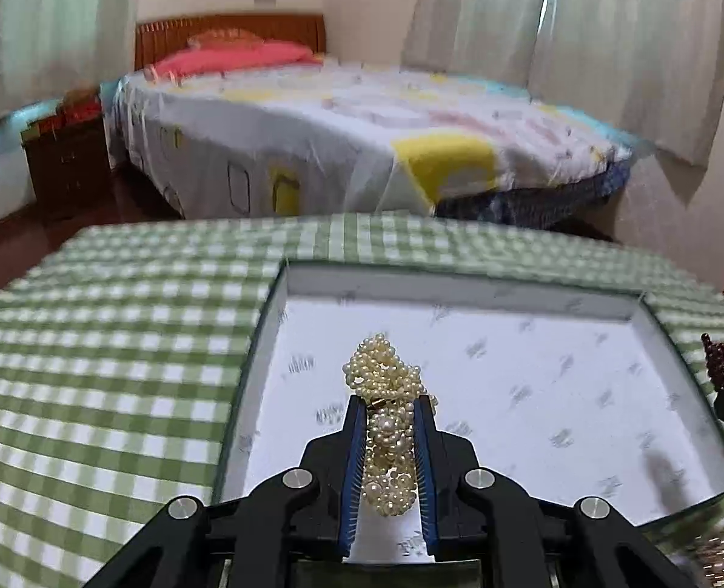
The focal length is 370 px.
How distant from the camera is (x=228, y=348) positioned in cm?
24.9

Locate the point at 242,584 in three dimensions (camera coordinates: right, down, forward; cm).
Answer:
(-2.2, 4.8, 4.7)

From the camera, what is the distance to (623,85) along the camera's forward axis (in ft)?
3.51

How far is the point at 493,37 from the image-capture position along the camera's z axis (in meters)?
1.40

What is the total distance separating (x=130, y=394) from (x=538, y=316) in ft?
1.06

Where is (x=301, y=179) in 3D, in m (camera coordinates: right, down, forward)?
(-0.097, -0.181, 0.568)

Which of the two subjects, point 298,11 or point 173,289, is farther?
point 298,11

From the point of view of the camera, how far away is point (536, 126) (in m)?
0.94

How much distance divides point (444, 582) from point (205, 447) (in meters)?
0.15

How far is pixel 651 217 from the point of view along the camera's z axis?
1278 mm

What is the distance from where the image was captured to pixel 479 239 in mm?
434

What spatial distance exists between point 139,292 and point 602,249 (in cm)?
59.1

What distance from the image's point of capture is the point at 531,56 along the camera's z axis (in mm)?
1378

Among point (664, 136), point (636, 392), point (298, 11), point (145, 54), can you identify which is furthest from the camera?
point (298, 11)

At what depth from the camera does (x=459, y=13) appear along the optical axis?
4.772 feet

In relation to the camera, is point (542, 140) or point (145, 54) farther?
point (145, 54)

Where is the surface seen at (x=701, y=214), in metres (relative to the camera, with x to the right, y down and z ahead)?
(1.437, -0.376, 1.078)

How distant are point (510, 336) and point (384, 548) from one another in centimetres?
18.9

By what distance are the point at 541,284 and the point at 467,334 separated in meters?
0.08

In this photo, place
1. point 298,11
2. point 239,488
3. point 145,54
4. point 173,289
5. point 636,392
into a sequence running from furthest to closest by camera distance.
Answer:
point 298,11, point 145,54, point 173,289, point 636,392, point 239,488

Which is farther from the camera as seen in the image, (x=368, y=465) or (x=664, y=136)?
(x=664, y=136)

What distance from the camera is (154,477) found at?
6.56 inches

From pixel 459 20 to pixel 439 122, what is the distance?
56.29 inches
